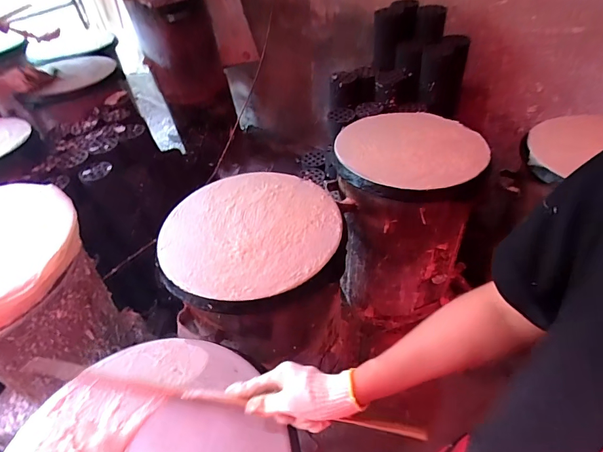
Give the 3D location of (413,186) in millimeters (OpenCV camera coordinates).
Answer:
(247, -88, 832)

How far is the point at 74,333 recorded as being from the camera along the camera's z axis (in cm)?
79.4

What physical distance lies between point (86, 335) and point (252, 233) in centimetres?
44.2

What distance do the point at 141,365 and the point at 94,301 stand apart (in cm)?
34.5

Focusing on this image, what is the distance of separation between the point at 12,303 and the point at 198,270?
12.10 inches

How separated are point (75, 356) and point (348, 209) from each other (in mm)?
703

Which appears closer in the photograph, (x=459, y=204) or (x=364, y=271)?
(x=459, y=204)

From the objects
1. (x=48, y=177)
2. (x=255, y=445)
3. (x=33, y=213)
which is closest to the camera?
(x=255, y=445)

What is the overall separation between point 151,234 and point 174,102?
1.101m

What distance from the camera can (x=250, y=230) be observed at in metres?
0.764

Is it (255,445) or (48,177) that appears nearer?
(255,445)

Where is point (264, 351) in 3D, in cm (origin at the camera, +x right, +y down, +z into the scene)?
(-7.6, 25.8, 77.4)

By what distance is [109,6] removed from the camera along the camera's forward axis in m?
2.364

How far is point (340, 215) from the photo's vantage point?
0.784 meters

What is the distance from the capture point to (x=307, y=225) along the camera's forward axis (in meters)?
0.764

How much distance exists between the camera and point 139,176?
126.9 centimetres

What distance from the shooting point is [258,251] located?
2.476 ft

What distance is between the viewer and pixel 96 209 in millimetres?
1248

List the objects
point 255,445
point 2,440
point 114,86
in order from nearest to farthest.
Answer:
point 255,445 < point 2,440 < point 114,86

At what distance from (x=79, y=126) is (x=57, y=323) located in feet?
2.960

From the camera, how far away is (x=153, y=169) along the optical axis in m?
1.315

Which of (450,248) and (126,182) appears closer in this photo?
(450,248)

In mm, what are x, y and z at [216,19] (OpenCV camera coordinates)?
(-467, -1139, 2071)
